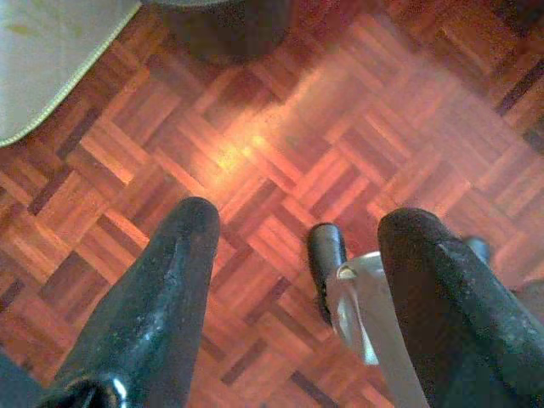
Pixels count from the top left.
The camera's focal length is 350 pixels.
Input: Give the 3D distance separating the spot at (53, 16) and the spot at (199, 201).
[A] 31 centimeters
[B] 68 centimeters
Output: [B]
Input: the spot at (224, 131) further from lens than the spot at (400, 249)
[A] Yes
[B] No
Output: [A]
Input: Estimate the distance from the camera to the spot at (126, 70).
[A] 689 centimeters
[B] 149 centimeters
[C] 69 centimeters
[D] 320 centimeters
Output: [C]
